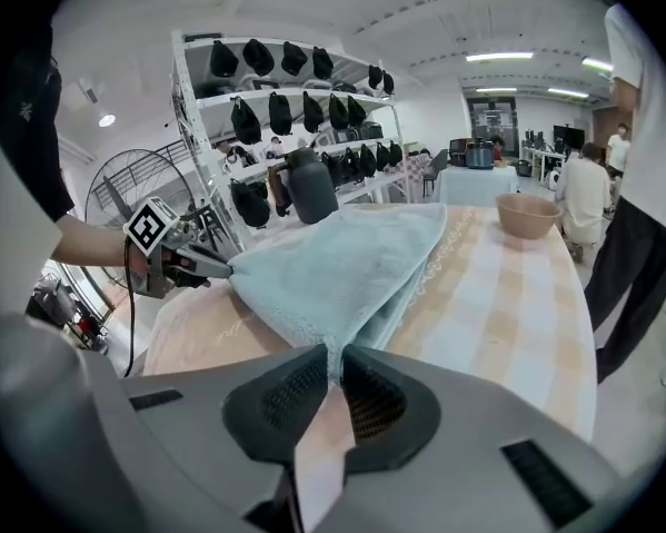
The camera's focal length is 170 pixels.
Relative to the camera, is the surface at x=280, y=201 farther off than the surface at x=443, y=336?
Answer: yes
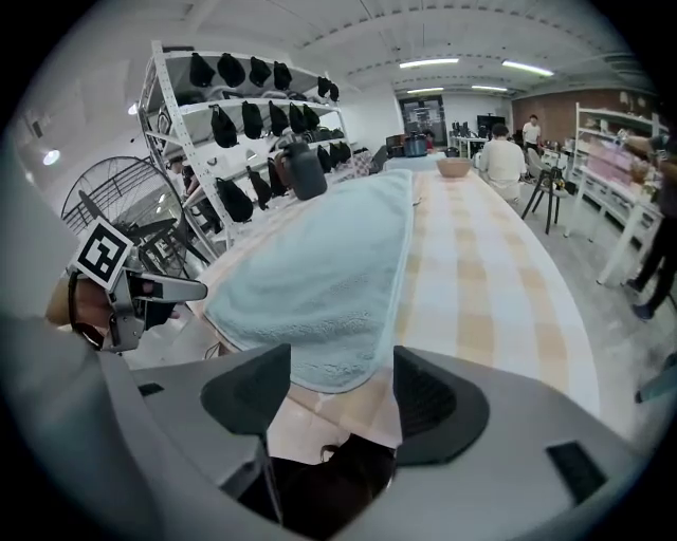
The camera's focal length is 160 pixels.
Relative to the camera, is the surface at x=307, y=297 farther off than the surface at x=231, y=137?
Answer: no
